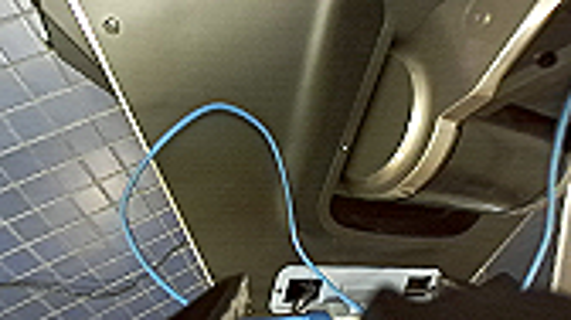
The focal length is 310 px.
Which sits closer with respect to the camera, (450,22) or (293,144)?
(450,22)

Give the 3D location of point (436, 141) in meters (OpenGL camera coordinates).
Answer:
(0.095, 0.017, -0.186)

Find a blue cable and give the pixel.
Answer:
(205, 107)

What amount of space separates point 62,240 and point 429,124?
24.26 inches

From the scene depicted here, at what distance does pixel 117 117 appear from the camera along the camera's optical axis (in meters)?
0.494

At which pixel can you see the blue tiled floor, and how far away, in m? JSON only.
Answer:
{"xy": [59, 171], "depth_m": 0.496}

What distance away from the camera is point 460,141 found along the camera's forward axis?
7.53 inches

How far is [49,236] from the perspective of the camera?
1.737 ft

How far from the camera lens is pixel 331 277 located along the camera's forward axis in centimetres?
31.0

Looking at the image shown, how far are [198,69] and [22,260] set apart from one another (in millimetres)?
555

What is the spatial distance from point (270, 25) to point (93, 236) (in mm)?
525

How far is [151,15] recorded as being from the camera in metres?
0.198

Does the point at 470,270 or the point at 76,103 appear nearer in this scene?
the point at 470,270

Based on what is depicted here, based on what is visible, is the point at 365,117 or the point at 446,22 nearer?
the point at 446,22

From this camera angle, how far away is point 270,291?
11.56 inches

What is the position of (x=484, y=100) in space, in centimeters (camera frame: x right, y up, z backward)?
(11.5, 3.9, -17.2)

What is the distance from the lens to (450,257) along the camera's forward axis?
36.8 cm

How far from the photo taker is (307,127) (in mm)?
251

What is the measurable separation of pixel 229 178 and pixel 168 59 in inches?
3.82
